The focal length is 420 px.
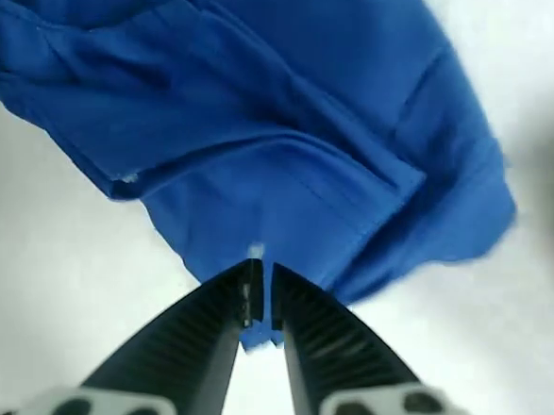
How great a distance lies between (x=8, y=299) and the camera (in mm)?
194

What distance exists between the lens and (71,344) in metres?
0.202

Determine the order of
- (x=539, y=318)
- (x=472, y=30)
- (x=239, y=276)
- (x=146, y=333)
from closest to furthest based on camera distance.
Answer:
1. (x=146, y=333)
2. (x=239, y=276)
3. (x=472, y=30)
4. (x=539, y=318)

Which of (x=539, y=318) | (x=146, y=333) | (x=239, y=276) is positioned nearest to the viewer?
(x=146, y=333)

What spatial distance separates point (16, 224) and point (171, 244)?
6.5cm

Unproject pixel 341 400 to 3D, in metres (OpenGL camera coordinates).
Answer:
(0.011, -0.034, -0.075)

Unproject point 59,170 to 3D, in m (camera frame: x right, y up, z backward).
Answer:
(-0.086, 0.015, -0.171)

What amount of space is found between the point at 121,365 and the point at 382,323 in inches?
5.24

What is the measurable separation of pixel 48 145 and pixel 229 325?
0.112 m

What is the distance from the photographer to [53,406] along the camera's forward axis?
0.072m

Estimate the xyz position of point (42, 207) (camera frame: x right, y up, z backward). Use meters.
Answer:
(-0.096, 0.000, -0.178)

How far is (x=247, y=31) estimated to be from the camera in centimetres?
14.1

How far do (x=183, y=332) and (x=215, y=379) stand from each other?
13 millimetres

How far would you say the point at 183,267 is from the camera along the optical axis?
0.185m

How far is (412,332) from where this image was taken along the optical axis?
0.632 ft

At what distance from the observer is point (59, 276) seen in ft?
0.619

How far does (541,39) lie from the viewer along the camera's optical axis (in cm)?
14.7

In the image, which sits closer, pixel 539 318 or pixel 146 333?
pixel 146 333

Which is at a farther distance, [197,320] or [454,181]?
[454,181]

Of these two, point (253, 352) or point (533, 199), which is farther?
point (253, 352)

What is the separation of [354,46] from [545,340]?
159 millimetres

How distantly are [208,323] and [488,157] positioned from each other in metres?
0.116

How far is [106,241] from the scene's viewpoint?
0.182 m
